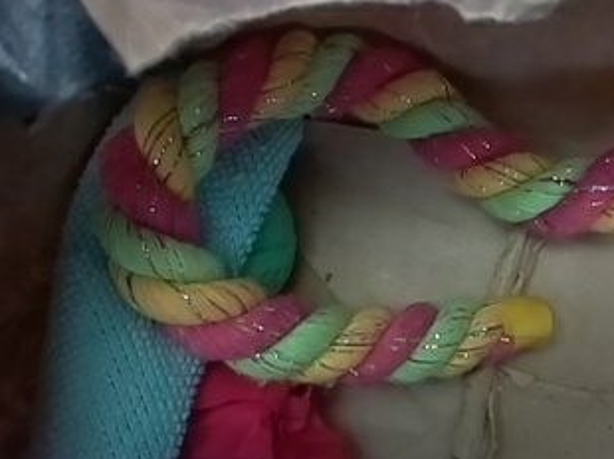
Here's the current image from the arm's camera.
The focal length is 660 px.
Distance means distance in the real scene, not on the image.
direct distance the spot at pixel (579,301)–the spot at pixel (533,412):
0.035m
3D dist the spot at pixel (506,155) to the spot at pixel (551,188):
0.014m
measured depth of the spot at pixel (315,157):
0.191m
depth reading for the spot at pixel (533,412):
0.180m
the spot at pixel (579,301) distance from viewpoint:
0.179m
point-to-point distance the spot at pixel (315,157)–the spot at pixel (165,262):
0.065m
